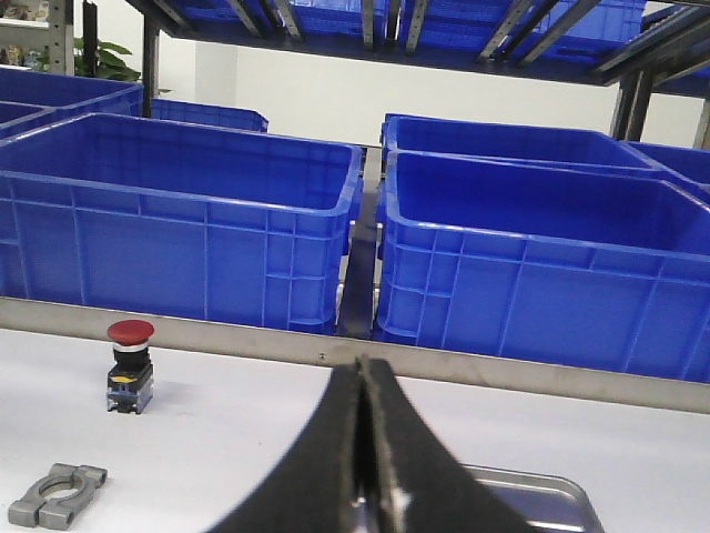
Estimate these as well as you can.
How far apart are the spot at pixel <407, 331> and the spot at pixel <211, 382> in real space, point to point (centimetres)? 21.4 cm
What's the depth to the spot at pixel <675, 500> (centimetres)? 45.7 cm
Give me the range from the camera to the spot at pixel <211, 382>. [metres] 0.551 m
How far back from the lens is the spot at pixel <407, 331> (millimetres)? 604 mm
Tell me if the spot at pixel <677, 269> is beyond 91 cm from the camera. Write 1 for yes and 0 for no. 0
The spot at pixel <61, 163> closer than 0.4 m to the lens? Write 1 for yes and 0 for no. 0
